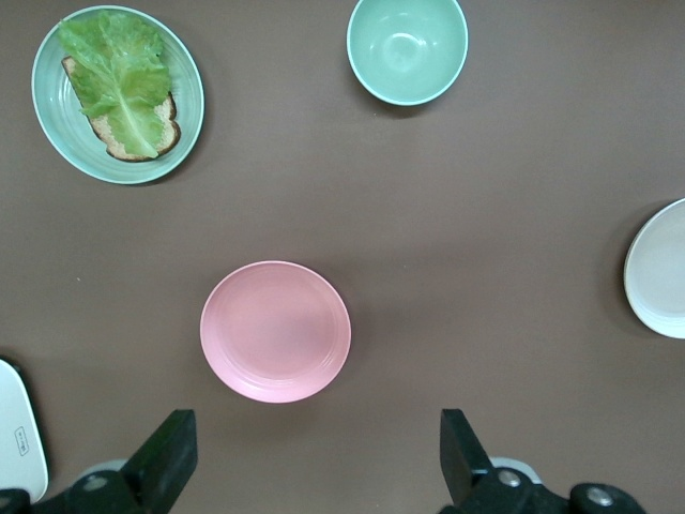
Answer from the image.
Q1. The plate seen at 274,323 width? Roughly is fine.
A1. Somewhere near 20cm.

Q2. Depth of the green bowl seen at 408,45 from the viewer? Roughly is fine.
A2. It's about 50cm away.

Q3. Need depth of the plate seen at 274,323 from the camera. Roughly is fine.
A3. It's 57cm away.

